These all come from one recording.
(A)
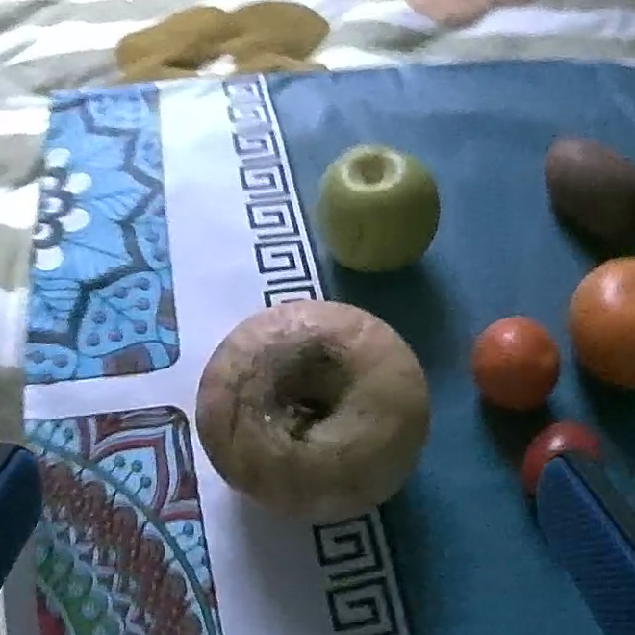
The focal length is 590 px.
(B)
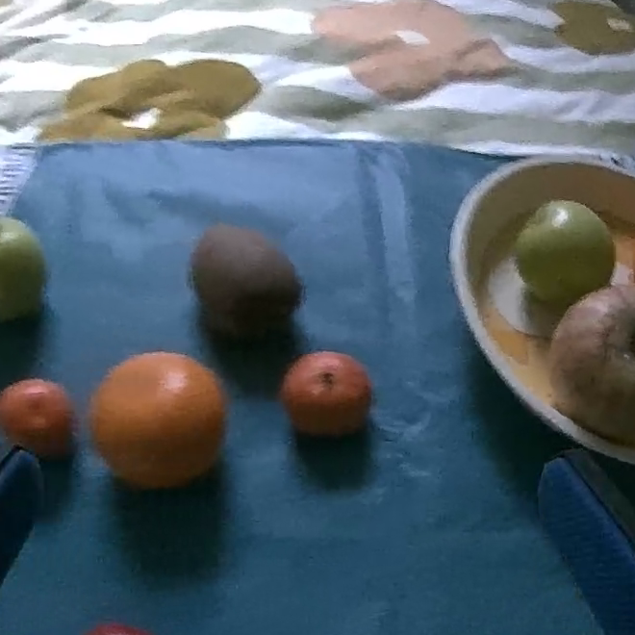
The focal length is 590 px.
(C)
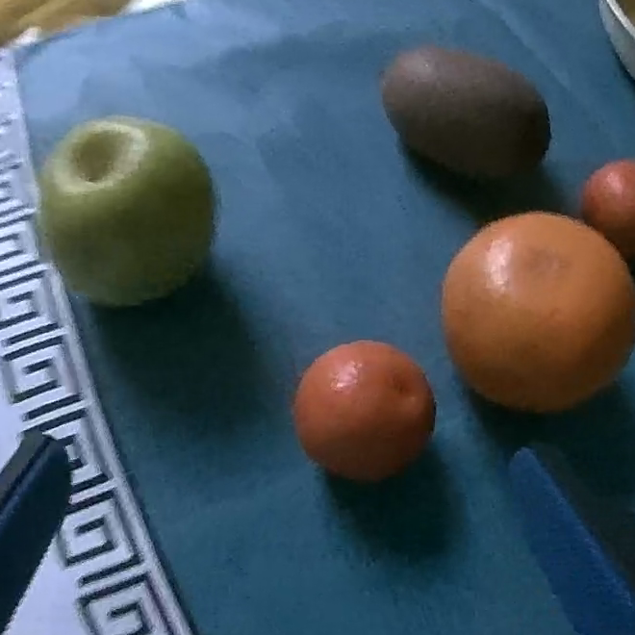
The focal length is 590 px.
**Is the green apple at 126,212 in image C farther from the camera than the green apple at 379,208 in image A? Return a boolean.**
False

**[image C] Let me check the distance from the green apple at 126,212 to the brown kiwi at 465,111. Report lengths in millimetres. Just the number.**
116

